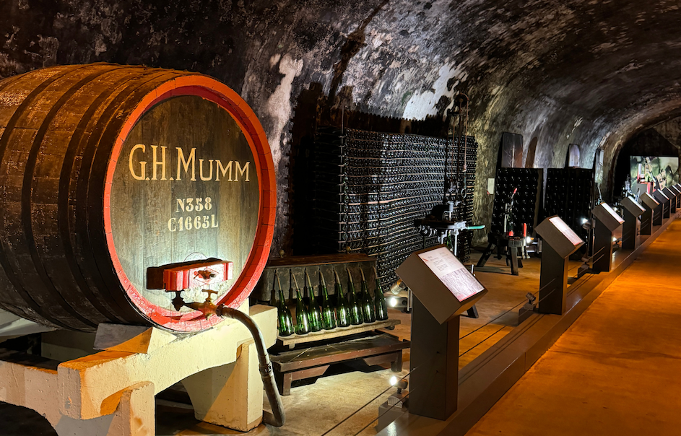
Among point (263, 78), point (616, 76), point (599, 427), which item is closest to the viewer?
point (599, 427)

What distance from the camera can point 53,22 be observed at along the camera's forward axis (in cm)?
302

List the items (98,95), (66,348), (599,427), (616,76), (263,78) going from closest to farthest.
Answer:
(98,95), (599,427), (66,348), (263,78), (616,76)

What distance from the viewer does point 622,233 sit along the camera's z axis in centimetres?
864

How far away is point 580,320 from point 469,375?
2.19 metres

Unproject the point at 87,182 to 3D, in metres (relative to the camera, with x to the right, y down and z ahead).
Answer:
(-0.80, -0.11, 1.91)

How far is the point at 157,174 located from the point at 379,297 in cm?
227

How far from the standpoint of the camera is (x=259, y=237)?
8.73 feet

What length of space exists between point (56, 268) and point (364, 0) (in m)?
3.77

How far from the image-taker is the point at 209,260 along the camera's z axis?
2.40m

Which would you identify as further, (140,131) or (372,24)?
(372,24)

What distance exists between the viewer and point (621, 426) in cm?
289

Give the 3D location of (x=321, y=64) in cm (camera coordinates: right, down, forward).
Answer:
(-17, -131, 519)

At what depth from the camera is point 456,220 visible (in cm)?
595

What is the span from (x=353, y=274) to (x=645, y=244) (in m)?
7.52

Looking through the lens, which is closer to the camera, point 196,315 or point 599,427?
point 196,315

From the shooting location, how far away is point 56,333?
344cm

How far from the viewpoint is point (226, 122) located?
8.05ft

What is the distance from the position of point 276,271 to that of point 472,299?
1482 mm

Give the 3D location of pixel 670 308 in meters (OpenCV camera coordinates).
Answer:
(2.95, 0.81, 5.48)

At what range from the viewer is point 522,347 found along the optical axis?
3.76 m

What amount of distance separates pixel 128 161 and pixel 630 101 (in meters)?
15.9
